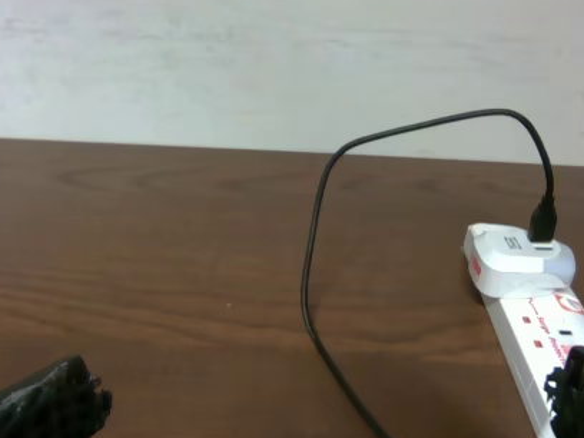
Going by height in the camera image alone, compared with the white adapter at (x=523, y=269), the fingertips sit lower.
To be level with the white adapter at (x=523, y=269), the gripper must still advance 0.21 meters.
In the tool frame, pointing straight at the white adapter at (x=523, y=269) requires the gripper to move down.
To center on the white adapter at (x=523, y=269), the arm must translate right.
